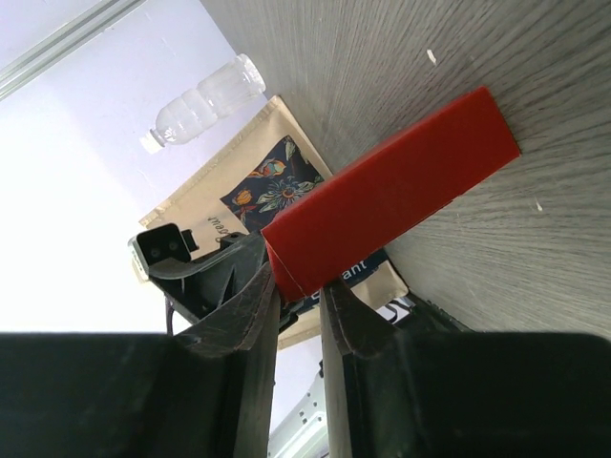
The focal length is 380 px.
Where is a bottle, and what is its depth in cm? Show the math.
Location: (236, 83)
Edge pixels: (188, 91), (212, 124)
Apparent size = sqrt((212 - 188)**2 + (124 - 91)**2) = 41 px
Real size ~ 5.8 cm
Depth = focal length * real size / apparent size = 380 * 5.8 / 41 = 53.8 cm
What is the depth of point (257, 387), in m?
0.077
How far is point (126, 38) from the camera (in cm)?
75.0
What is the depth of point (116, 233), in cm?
76.8
